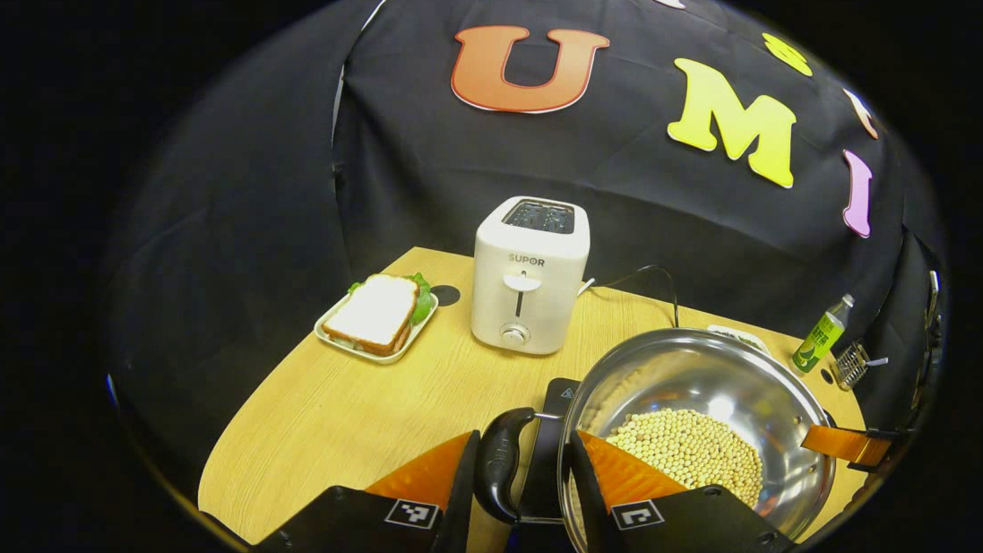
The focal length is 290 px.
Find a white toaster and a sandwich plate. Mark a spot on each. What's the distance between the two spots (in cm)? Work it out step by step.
White toaster: pixel (533, 238), depth ≈ 28.2 cm
Sandwich plate: pixel (339, 343), depth ≈ 29.2 cm
Gap in the image plane ≈ 27.1 cm
Depth gap = 29.2 − 28.2 = 1.0 cm
Total distance = √(gap in the image plane² + depth gap²) = √(27.1² + 1.0²) = 27.1 cm
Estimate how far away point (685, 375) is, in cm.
21.7
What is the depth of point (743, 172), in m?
0.401
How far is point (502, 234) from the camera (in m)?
0.281
